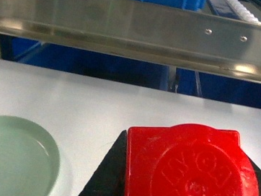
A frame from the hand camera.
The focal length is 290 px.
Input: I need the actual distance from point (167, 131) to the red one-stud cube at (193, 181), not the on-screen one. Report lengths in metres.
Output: 0.016 m
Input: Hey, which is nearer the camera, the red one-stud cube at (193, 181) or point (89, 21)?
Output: The red one-stud cube at (193, 181)
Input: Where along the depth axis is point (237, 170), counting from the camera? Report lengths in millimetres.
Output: 67 mm
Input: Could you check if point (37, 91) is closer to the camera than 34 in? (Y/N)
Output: Y
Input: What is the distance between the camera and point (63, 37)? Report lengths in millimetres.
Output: 493 mm
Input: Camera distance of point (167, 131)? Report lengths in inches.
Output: 3.1 in
